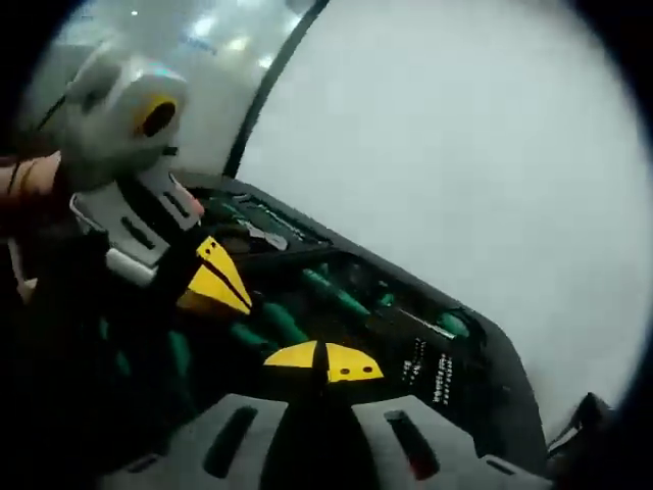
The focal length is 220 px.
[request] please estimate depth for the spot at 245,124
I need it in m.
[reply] It's about 0.879 metres away.
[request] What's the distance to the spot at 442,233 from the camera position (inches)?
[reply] Estimated at 20.4 inches.
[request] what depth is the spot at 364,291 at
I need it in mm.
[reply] 267 millimetres from the camera.
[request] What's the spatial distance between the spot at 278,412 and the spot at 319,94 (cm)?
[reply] The distance is about 90.2 centimetres.
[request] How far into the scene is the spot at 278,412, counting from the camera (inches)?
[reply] Close to 1.9 inches.
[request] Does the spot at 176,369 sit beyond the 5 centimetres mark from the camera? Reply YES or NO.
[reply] YES
